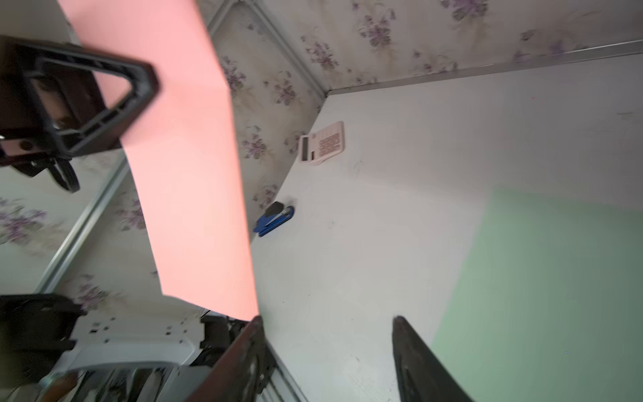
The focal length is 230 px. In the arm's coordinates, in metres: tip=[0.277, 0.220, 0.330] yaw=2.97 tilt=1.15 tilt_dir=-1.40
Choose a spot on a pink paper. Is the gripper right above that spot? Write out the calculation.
Pink paper: at (179, 143)
Spot straight below the gripper: (467, 349)
Gap right in the picture ≈ -0.086 m
Gap up in the picture ≈ 0.107 m
Picture right, in the arm's axes = (cos(yaw), sin(yaw)) = (cos(2.97), sin(2.97)) = (-0.985, 0.171)
Picture up, in the arm's axes = (-sin(yaw), cos(yaw)) = (-0.171, -0.985)
Move = gap right × picture right + gap up × picture up = -0.086 × (-0.985, 0.171) + 0.107 × (-0.171, -0.985) = (0.066, -0.120) m
Goal = tip + move = (0.277, 0.220) + (0.066, -0.120) = (0.343, 0.100) m
Length of the move = √(0.066² + (-0.120)²) = 0.137 m
Lined up (within 0.02 m)? 0.137 ≥ 0.02, so no
